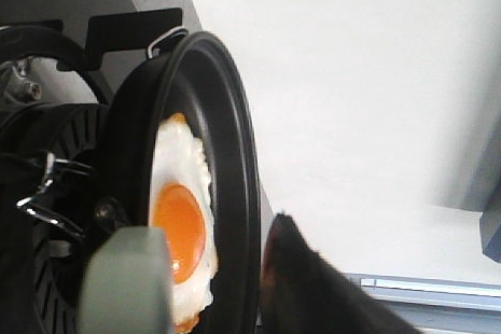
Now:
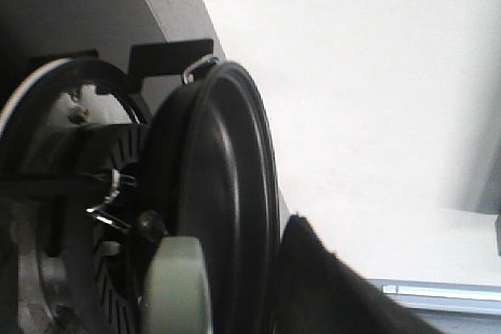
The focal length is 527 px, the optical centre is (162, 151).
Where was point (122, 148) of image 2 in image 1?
[76, 131]
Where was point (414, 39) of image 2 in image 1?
[406, 25]
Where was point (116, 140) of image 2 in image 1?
[69, 121]
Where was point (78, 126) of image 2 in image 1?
[25, 105]
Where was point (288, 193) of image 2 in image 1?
[269, 185]
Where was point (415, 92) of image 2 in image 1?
[404, 83]
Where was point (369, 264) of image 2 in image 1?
[349, 259]
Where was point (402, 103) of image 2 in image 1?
[390, 95]
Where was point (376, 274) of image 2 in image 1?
[356, 269]
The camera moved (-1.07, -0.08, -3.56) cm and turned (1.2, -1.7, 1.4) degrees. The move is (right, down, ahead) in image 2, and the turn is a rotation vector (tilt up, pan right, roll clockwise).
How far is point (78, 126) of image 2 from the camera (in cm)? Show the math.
Match in image 1: (25, 105)
Lens distortion: small
Without the rotation = (25, 105) rotated by (-1.2, 1.7, -1.4) degrees = (41, 120)
Parallax in x = 41 - 78 = -37 px
Pixels from centre = 41 - 162 = -121 px
Depth = (focal length * move right - pixels from centre * move ahead) / parallax = (527 * (-1.07) - (-121) * (-3.56)) / (-37) = (-563.89 - 430.76) / (-37) = -994.65 / (-37) = 26.9 cm
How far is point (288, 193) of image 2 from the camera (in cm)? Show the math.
Match in image 1: (269, 185)
Lens distortion: small
Without the rotation = (269, 185) rotated by (-1.2, 1.7, -1.4) degrees = (287, 194)
Parallax in x = 287 - 288 = -1 px, too small to triangulate
Estimated depth: about 86.2 cm
